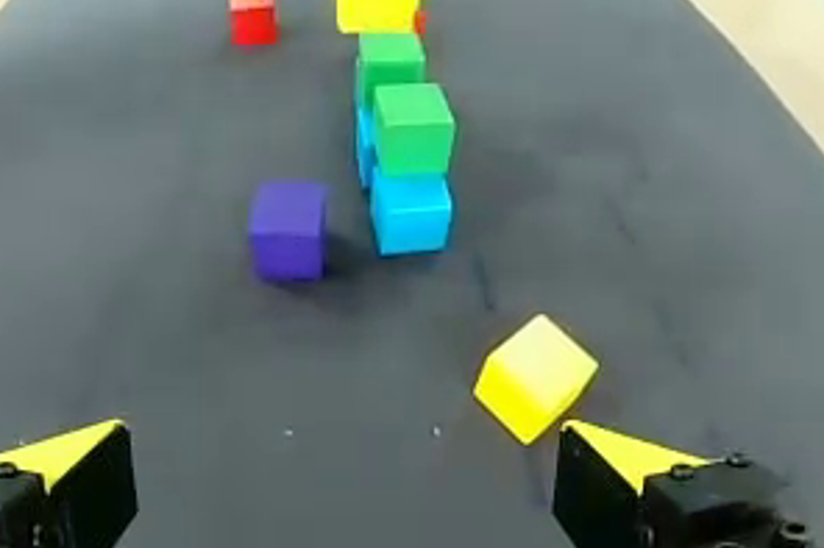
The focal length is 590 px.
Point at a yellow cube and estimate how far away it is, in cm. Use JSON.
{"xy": [530, 382], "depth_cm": 19.0}
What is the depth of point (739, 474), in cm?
6.6
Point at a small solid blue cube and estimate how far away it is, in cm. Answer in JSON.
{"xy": [413, 204], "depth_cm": 25.1}
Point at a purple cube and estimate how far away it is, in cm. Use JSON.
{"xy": [288, 218], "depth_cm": 24.0}
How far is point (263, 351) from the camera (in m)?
0.232
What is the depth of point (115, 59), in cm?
38.6
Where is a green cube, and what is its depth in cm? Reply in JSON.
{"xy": [413, 118], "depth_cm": 24.2}
